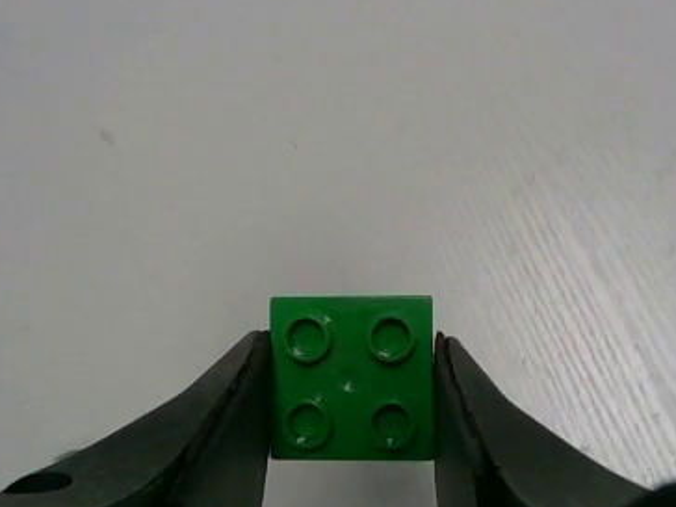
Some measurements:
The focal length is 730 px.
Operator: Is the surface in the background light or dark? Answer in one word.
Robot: Light
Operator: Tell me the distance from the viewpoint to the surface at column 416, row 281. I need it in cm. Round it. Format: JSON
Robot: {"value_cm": 33}
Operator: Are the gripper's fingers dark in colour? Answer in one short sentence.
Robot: Yes, the gripper's fingers are dark.
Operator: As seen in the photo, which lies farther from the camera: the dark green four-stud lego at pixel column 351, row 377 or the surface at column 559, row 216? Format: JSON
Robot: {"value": "surface at column 559, row 216"}
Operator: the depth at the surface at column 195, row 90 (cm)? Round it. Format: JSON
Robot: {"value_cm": 38}
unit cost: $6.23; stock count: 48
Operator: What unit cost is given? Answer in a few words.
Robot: $6.23 per unit
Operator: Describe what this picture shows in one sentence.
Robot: A green toy brick with four studs is held between two dark gripper fingers above a plain pale surface.
